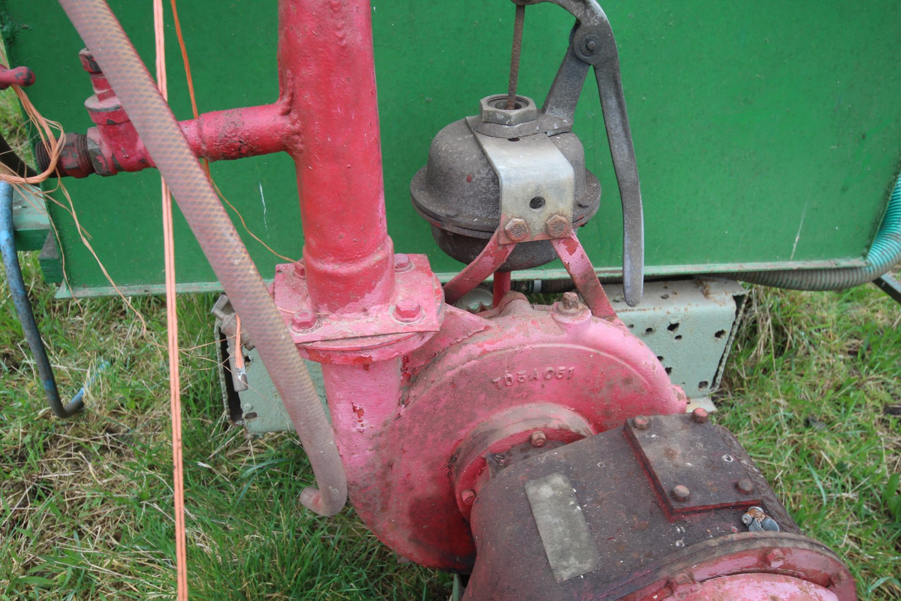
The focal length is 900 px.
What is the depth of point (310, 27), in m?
0.94
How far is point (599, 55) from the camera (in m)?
1.26
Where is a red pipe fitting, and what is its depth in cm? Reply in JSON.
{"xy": [133, 151], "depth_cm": 100.5}
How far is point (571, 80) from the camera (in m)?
1.30
